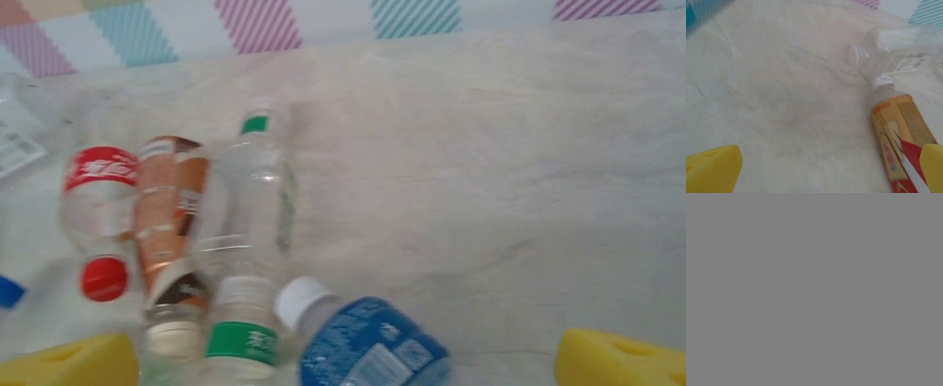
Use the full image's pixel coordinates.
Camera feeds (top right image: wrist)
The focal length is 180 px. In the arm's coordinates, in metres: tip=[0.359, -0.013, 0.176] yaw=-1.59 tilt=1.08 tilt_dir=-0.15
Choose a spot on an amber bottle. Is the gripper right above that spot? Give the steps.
Amber bottle: at (898, 127)
Going straight down, the gripper lands at: (800, 187)
Gap right in the picture ≈ 0.110 m
Gap up in the picture ≈ 0.062 m
Picture right, in the arm's axes = (cos(yaw), sin(yaw)) = (cos(-1.59), sin(-1.59)) = (-0.019, -1.000)
Picture up, in the arm's axes = (-sin(yaw), cos(yaw)) = (1.000, -0.019)
Move = gap right * picture right + gap up * picture up = 0.110 * (-0.019, -1.000) + 0.062 * (1.000, -0.019) = (0.060, -0.111) m
New position = tip + move = (0.359, -0.013) + (0.060, -0.111) = (0.419, -0.124) m
Length of the move = sqrt(0.060^2 + (-0.111)^2) = 0.126 m
Lined up (within 0.02 m)? 0.126 >= 0.02, so no
